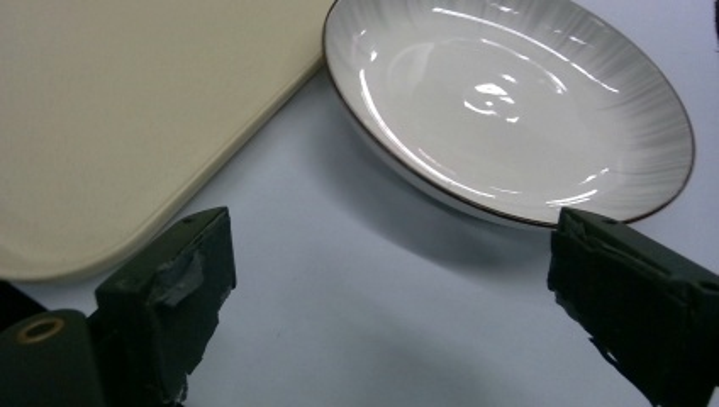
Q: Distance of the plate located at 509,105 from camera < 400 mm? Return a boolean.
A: True
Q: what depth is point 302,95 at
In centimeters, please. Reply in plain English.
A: Point 302,95 appears at a camera distance of 18.7 cm.
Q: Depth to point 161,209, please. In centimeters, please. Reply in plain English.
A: The estimated depth of point 161,209 from the camera is 13.9 cm.
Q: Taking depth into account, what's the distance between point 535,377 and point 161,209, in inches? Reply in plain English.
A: A straight line from point 535,377 to point 161,209 would be 6.0 in long.
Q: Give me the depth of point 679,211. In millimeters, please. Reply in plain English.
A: The estimated depth of point 679,211 from the camera is 193 mm.
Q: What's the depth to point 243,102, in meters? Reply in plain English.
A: The camera sees point 243,102 at a depth of 0.178 m.
